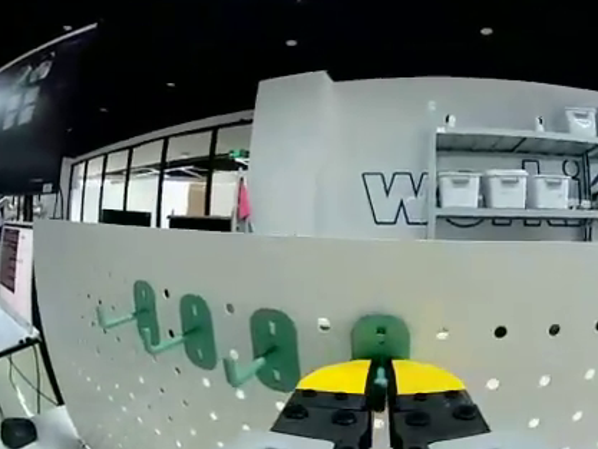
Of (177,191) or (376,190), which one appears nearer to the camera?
(376,190)

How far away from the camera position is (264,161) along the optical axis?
2.82m

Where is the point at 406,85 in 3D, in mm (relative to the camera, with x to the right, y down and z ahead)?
(944, -1307, 2482)

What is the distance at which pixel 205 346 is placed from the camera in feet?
0.53

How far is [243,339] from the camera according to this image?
0.488 feet

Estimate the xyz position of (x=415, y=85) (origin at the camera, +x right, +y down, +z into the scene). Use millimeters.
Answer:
(1018, -1304, 2449)

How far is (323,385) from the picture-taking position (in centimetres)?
8.9

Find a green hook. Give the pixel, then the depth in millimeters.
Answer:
[380, 336], 117 millimeters

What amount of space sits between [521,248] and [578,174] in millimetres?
2942

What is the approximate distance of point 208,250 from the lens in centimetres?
15.7

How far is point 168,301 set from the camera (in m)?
0.17

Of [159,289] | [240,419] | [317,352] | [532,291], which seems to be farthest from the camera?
[159,289]

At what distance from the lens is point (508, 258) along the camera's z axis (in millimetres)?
99

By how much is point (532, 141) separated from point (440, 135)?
0.74 metres

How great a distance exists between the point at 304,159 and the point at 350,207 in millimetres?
591

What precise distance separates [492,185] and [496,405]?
2.02m

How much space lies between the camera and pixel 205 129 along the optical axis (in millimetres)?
3808

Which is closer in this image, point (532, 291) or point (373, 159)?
point (532, 291)
